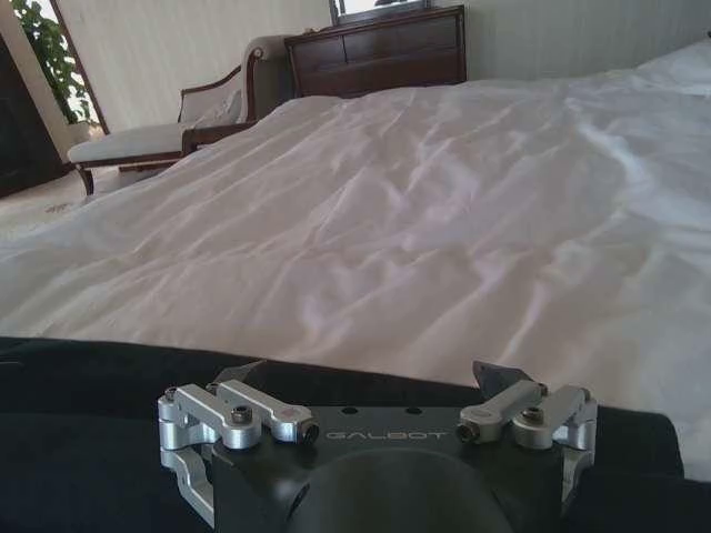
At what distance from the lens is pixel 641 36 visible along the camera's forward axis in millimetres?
2783

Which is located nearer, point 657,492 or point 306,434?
point 306,434

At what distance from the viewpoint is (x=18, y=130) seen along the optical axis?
4030 mm

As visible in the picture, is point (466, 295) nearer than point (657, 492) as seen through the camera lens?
No

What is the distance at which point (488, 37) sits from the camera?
3.001 m

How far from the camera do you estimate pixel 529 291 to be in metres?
0.353

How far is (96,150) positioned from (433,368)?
3763 millimetres

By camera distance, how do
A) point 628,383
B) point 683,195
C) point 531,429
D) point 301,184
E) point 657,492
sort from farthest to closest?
point 301,184 → point 683,195 → point 628,383 → point 657,492 → point 531,429

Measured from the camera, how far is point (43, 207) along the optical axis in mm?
3454

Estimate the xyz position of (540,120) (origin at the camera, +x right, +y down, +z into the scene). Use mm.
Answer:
(376, -298, 856)

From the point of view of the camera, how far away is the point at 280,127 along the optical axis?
1180mm

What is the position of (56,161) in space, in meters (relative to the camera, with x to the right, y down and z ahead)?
(-2.998, -1.113, 4.387)

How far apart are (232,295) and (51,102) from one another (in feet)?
17.091

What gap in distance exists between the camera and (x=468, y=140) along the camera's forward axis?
0.750 meters

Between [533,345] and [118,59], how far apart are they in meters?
4.406

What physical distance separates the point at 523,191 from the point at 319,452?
478 mm

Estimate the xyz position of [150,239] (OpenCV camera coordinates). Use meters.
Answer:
(-0.272, -0.043, 0.589)

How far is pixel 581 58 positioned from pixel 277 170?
119.26 inches

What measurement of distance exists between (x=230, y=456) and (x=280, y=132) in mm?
1095

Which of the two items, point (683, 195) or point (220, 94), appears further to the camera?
point (220, 94)

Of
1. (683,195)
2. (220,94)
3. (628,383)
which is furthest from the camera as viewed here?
(220,94)

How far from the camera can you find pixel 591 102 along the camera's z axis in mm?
946

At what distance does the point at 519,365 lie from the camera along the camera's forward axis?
28.8 centimetres
